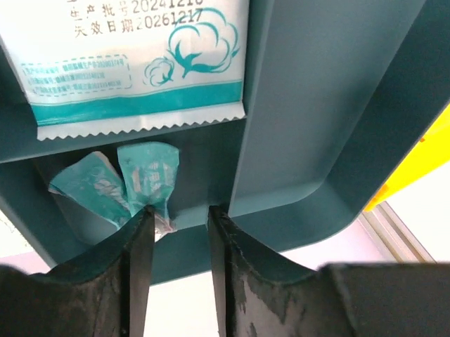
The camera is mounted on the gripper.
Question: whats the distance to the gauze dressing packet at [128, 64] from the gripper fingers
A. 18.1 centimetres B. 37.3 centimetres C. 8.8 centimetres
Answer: C

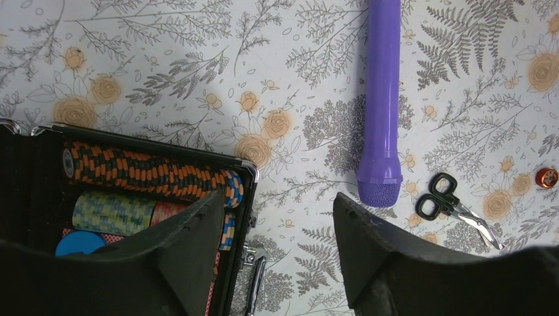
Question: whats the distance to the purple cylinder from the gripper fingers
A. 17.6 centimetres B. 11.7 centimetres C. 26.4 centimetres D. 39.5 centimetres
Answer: A

